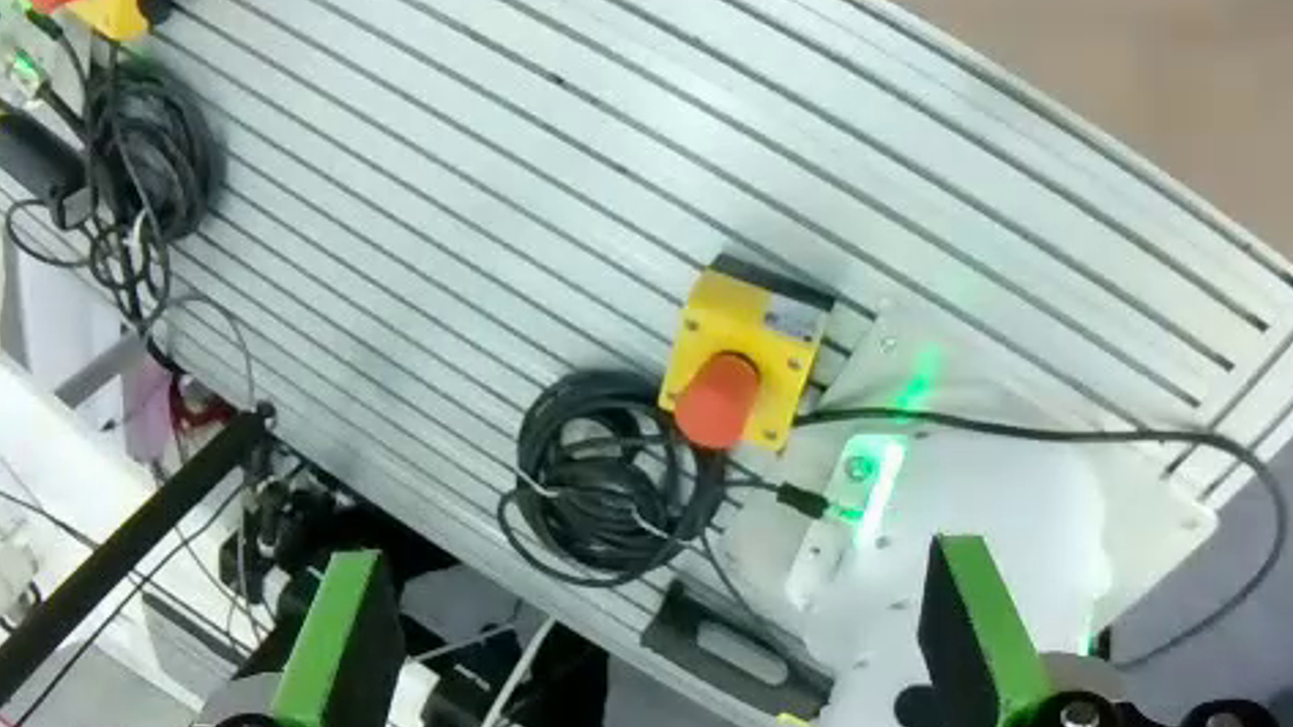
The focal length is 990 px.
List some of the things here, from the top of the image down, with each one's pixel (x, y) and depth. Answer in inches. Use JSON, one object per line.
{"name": "coiled black cable", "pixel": [151, 159], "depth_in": 24.8}
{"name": "yellow emergency stop box", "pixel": [774, 321], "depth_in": 20.4}
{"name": "coiled black cable", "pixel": [608, 482], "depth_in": 24.4}

